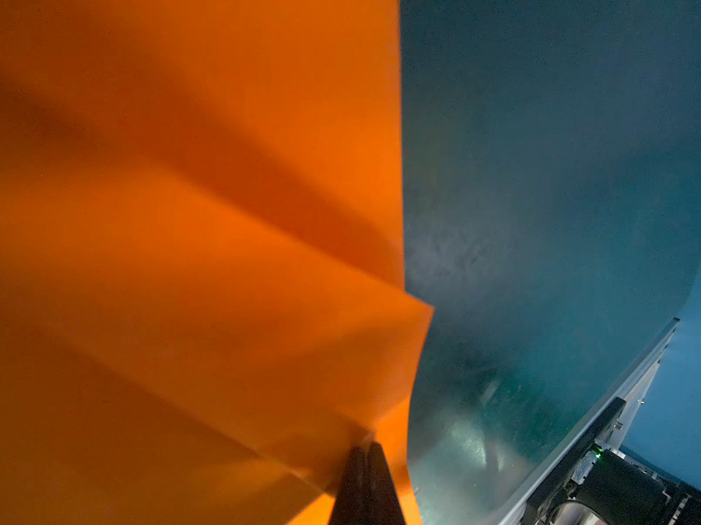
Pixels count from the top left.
depth of the spot at (399, 491) (mm)	110
depth of the spot at (596, 256) (mm)	136
depth of the spot at (463, 379) (mm)	112
depth of the spot at (476, 309) (mm)	100
depth of the spot at (382, 437) (mm)	95
depth of the spot at (502, 408) (mm)	143
the spot at (580, 452) camera depth (mm)	278
spatial distance the spot at (463, 379) to the spot at (382, 437) (mm)	40
